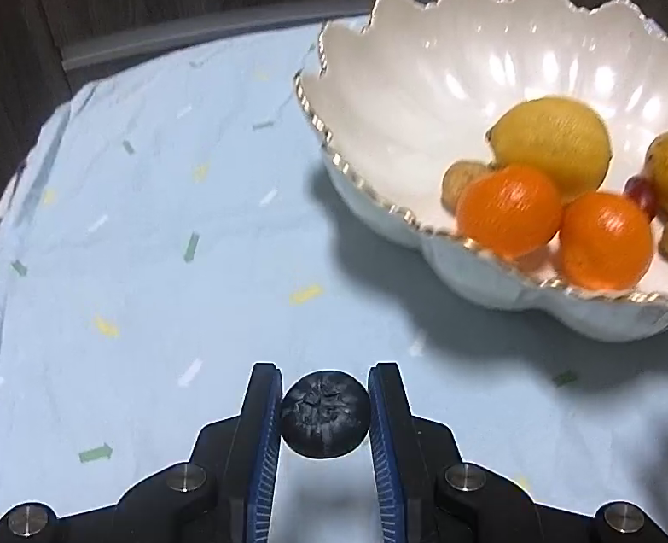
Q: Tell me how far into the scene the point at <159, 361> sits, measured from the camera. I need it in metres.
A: Depth: 0.209 metres.
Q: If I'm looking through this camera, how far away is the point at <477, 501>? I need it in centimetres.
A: 7.4 centimetres from the camera.
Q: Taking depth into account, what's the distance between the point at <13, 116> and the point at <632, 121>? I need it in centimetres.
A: They're about 75.4 centimetres apart.
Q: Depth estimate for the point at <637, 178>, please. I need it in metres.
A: The camera is 0.241 metres from the point at <637, 178>.
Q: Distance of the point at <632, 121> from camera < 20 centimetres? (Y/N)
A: N
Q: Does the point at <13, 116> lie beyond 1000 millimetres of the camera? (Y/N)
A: N
